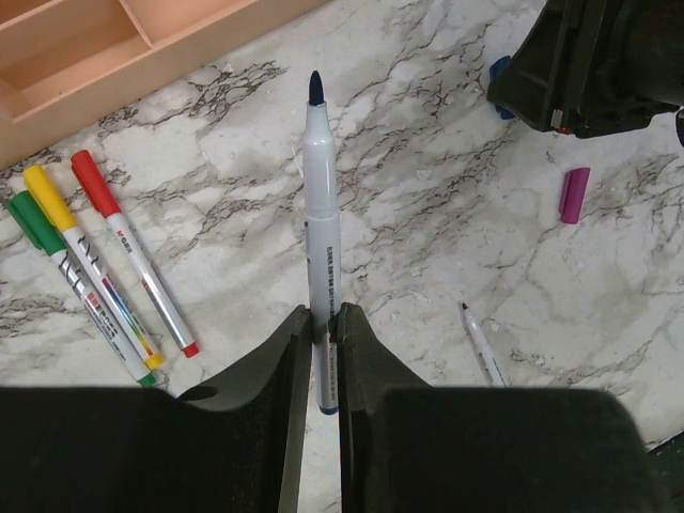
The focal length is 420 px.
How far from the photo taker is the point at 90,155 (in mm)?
256

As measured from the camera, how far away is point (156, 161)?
0.266 m

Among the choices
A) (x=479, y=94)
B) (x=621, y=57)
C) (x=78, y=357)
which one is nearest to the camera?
(x=621, y=57)

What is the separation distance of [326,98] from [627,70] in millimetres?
171

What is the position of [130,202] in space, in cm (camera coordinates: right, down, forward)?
(-13.7, -3.8, 26.5)

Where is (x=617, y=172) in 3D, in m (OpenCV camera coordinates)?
(0.208, -0.069, 0.318)

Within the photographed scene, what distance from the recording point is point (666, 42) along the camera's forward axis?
6.54 inches

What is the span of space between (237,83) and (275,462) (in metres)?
0.260

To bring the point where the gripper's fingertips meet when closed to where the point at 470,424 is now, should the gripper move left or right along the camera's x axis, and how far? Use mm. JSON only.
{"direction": "right", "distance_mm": 17}

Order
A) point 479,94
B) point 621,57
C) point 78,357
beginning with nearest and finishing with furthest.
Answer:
1. point 621,57
2. point 78,357
3. point 479,94

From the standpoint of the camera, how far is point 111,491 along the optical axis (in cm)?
2.9

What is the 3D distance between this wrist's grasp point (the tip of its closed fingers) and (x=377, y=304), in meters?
0.147

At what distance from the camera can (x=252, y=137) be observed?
0.275 metres

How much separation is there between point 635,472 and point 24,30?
282 millimetres

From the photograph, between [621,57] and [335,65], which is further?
[335,65]

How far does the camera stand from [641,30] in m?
0.174

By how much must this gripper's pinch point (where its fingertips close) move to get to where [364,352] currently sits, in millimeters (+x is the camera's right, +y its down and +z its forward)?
(12, 3, -50)

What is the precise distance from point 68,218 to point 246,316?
0.403 ft

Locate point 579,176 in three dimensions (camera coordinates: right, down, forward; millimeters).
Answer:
(170, -62, 302)

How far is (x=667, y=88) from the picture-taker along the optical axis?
174 millimetres

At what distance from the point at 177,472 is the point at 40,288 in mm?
283

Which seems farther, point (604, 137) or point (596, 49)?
point (604, 137)

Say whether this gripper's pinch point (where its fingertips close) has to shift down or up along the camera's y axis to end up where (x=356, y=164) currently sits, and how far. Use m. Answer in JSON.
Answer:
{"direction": "up", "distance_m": 0.085}

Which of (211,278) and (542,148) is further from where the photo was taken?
(542,148)

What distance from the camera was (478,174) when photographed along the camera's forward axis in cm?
30.0

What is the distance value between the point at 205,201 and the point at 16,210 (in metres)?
0.108

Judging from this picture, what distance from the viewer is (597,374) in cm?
32.2
